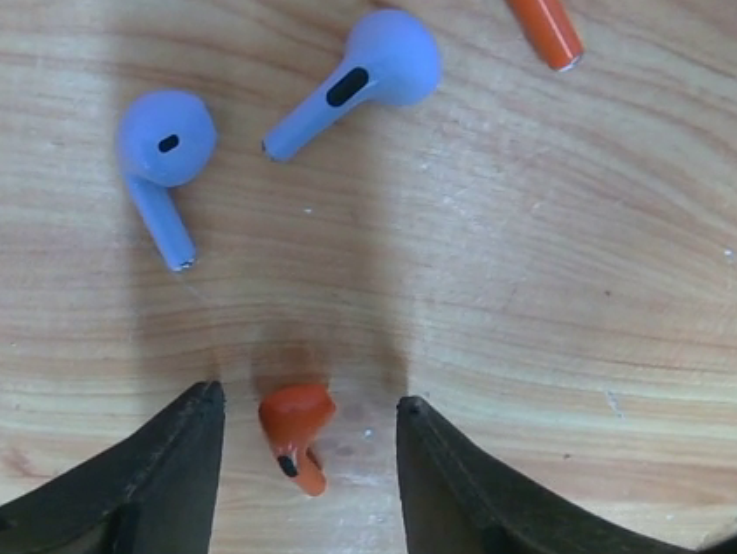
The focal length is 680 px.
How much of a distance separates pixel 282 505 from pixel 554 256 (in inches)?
3.42

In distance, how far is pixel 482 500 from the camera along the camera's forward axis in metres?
0.09

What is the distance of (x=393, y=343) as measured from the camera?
0.483 feet

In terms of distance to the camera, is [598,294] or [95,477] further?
[598,294]

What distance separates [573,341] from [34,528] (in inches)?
4.66

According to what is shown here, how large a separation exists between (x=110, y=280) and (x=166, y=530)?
57 mm

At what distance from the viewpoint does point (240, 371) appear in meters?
0.14

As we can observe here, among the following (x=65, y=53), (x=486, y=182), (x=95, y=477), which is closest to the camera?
(x=95, y=477)

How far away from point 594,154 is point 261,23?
0.218ft

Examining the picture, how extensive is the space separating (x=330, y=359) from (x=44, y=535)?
3.39 inches

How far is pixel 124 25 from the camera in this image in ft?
0.37

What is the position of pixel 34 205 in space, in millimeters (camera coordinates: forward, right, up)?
(123, -62, 13)

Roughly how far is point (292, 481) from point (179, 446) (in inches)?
2.43

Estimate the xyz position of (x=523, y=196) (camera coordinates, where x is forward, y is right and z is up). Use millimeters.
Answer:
(136, 30, 15)

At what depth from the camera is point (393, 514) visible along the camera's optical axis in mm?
170

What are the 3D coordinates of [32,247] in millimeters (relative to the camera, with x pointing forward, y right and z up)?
(127, -65, 6)

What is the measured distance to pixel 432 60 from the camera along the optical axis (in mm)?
113

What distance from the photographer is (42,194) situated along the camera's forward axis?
0.12m

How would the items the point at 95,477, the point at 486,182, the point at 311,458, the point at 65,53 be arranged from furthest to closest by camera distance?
the point at 311,458, the point at 486,182, the point at 65,53, the point at 95,477

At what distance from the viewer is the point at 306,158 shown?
12.7 centimetres

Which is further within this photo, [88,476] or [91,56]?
[91,56]

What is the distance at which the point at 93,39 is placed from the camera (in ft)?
0.37
